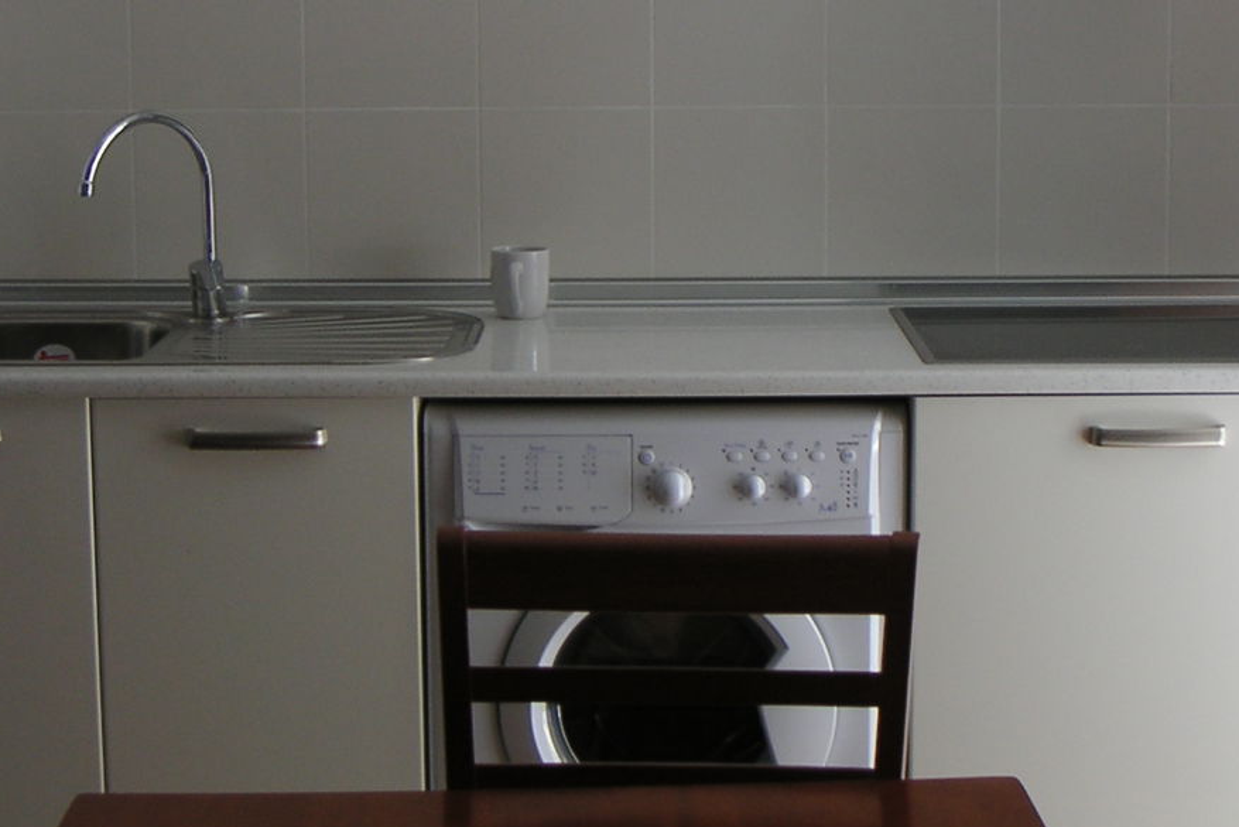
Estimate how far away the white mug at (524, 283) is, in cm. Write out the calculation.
Edges: (520, 245), (520, 320)
True span ≈ 10.4 cm
Span in pixels = 320 - 245 = 75 px
Focal length ≈ 2480 px
Depth = focal length × true span / span in pixels = 2480 × 10.4 / 75 = 343.9 cm
